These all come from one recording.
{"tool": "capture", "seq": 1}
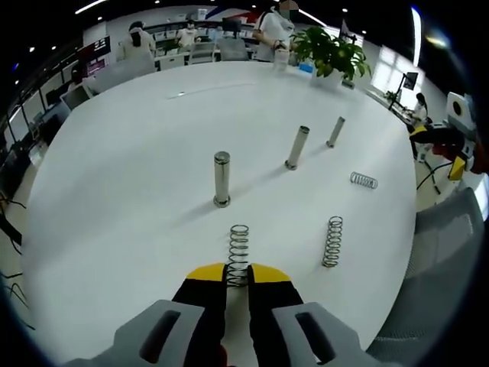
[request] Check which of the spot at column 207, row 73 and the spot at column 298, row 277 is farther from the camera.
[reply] spot at column 207, row 73
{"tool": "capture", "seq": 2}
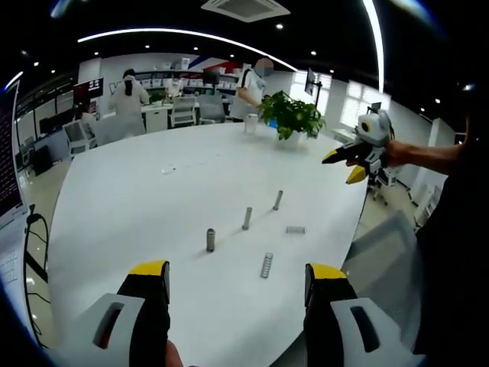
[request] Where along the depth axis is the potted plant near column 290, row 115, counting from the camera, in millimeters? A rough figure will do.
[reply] 749
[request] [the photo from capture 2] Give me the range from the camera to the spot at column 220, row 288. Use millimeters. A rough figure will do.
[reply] 234
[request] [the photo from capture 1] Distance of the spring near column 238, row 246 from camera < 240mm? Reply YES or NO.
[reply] YES.
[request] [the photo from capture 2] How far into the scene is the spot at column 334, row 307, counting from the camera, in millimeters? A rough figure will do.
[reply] 51
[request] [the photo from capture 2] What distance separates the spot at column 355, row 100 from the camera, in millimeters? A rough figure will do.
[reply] 3713
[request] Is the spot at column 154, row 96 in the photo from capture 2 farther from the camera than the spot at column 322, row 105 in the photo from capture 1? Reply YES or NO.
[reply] YES.
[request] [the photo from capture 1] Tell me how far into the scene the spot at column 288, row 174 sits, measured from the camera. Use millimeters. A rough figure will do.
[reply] 190
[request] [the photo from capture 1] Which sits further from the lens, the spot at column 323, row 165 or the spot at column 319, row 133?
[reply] spot at column 319, row 133
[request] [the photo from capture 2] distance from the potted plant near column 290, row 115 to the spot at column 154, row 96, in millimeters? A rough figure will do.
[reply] 3386
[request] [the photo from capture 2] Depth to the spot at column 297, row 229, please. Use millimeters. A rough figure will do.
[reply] 367
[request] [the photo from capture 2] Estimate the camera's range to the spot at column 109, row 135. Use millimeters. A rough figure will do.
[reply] 847
